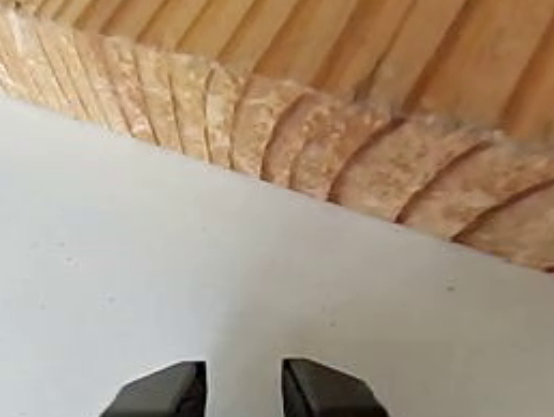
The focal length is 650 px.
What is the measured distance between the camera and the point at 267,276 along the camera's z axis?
4.59 inches

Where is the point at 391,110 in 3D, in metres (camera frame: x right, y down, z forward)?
(0.016, -0.014, 0.101)

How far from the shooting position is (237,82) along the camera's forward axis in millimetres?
113

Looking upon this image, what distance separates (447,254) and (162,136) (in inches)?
2.38

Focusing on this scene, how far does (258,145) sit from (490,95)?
0.134 ft

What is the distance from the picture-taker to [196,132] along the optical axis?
128mm

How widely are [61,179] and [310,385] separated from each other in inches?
3.21

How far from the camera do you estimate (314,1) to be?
4.63 inches

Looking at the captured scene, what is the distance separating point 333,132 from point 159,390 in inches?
2.08

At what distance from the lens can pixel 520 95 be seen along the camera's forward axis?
97 millimetres

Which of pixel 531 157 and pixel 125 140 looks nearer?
pixel 531 157

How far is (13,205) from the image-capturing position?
0.134 meters

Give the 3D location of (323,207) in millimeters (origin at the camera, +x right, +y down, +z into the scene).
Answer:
(8, 0, 124)

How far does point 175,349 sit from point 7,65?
76 millimetres

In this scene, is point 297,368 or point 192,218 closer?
point 297,368

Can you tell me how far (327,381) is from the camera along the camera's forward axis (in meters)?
0.079

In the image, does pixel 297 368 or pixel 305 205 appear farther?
pixel 305 205

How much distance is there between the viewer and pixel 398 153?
0.347ft

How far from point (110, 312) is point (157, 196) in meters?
0.026

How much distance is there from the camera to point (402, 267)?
0.114m

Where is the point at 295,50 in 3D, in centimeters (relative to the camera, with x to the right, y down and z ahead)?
(0.3, -2.5, 11.2)
